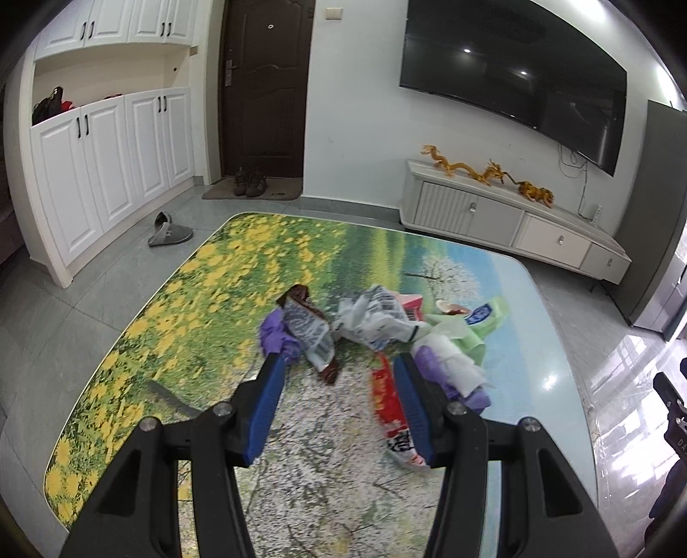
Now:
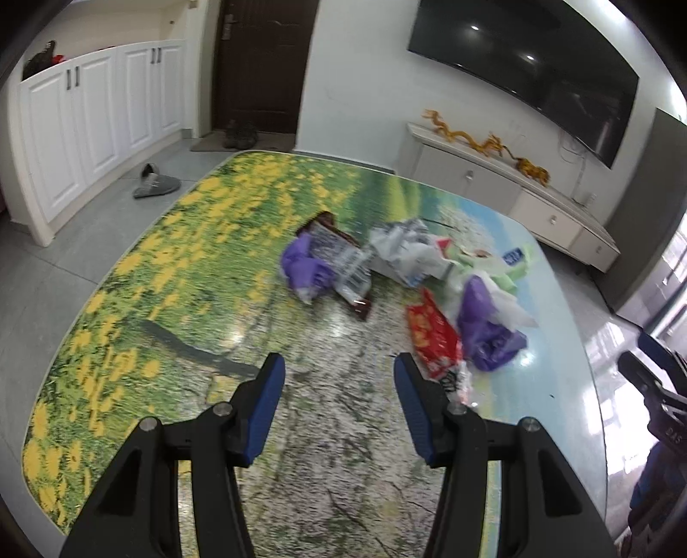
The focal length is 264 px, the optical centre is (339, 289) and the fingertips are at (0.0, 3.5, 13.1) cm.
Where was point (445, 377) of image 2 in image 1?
[399, 437]
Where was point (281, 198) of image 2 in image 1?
[269, 265]
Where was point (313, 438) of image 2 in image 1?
[278, 483]
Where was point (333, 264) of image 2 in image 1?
[304, 334]
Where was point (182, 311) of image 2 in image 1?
[180, 374]
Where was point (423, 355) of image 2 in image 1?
[380, 417]
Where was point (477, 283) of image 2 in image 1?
[428, 352]
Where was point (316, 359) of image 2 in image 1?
[286, 419]
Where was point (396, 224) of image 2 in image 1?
[361, 293]
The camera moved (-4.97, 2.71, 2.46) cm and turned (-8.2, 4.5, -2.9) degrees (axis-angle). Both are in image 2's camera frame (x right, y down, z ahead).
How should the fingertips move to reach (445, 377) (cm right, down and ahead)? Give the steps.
Match in image 1: (399, 437)
Lens distortion: significant, but it mostly cancels in the depth
Without the rotation = (399, 437) rotated by (8.2, -4.5, 2.9) degrees = (368, 391)
Parallax in x = 368 - 445 = -77 px
Pixels from centre = 368 - 339 = 29 px
Depth = (focal length · move right - pixels from centre · move ahead) / parallax = (264 · (-4.97) - 29 · 2.46) / (-77) = (-1312.08 - 71.34) / (-77) = -1383.42 / (-77) = 18.0 cm
Right of the camera ≈ 7.9 cm
Down from the camera ≈ 6.6 cm
Offset = (right, down, depth) - fingertips = (7.9, 6.6, 18.0) - (0.0, 3.5, 13.1) = (7.9, 3.1, 4.9) cm
Between the fingers? no
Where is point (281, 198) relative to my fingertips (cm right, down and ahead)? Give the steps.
Match in image 1: (269, 265)
Lens distortion: small
Without the rotation = (269, 265) rotated by (8.2, -4.5, 2.9) degrees = (247, 221)
Parallax in x = 247 - 281 = -34 px
Pixels from centre = 247 - 339 = -92 px
Depth = (focal length · move right - pixels from centre · move ahead) / parallax = (264 · (-4.97) - (-92) · 2.46) / (-34) = (-1312.08 - (-226.32)) / (-34) = -1085.76 / (-34) = 31.9 cm
Right of the camera ≈ -7.4 cm
Down from the camera ≈ -11.6 cm
Offset = (right, down, depth) - fingertips = (-7.4, -11.6, 31.9) - (0.0, 3.5, 13.1) = (-7.4, -15.1, 18.8) cm
Between the fingers? no
